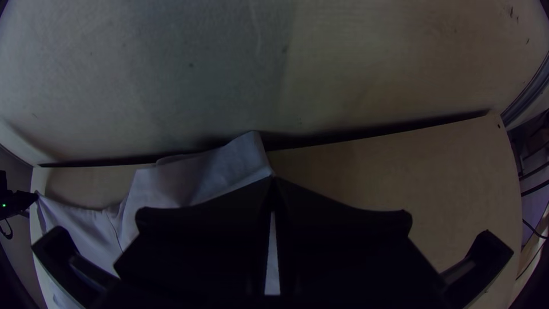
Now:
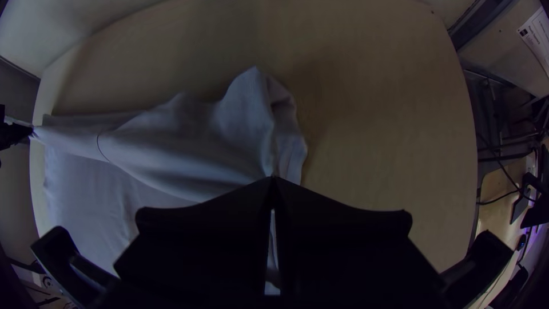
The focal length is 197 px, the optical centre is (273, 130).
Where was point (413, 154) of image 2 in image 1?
out of view
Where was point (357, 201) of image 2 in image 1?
out of view
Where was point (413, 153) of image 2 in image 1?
out of view
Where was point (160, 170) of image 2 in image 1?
out of view
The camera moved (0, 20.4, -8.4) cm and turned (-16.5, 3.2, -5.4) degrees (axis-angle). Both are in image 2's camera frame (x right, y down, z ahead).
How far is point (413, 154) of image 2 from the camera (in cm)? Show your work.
In image 1: out of view, so can't triangulate
Depth by eye ≈ 19.0 cm
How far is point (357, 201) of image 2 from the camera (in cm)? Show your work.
In image 1: out of view, so can't triangulate
Depth by eye ≈ 18.7 cm
